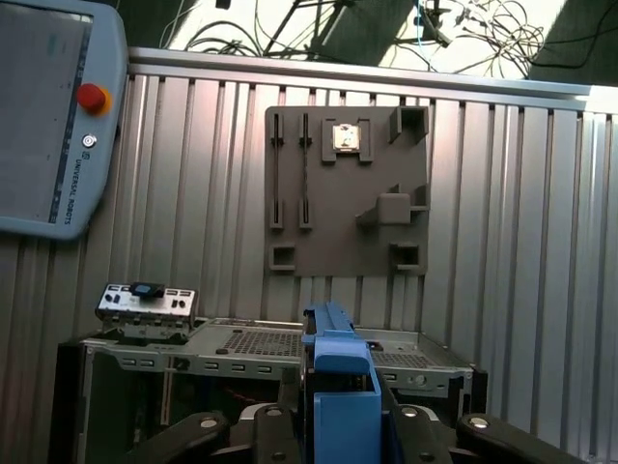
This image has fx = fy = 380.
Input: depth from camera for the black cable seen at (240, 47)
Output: roughly 1.358 metres
